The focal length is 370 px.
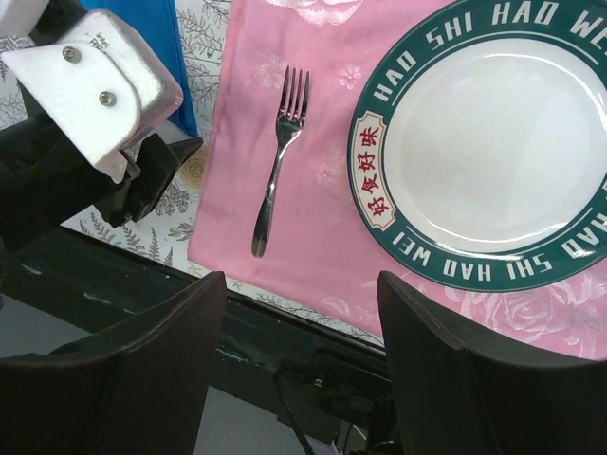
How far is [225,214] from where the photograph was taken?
1.094 feet

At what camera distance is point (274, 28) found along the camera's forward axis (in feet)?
0.880

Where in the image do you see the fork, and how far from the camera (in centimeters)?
(281,160), 30.6 centimeters

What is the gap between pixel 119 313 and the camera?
0.420m

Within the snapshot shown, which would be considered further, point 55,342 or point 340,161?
point 55,342

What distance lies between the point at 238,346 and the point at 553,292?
0.962 feet

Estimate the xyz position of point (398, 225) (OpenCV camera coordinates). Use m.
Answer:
(0.074, -0.005, 0.289)

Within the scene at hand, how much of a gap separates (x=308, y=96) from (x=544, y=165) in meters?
0.175

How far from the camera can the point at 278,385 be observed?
38.8 centimetres

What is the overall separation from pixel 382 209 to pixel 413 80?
0.307 ft

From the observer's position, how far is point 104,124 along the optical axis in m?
0.144

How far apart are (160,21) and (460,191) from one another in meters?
0.271

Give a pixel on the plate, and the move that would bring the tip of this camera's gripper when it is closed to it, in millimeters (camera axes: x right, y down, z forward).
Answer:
(493, 142), offset (134, -81, 109)

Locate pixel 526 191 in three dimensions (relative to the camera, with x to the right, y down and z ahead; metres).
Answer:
(0.158, -0.028, 0.262)

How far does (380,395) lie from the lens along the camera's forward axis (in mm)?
354

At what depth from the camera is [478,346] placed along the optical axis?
7.6 cm

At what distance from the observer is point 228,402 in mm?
423

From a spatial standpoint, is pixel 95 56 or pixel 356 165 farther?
pixel 356 165

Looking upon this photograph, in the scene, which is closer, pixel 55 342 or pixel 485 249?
pixel 485 249
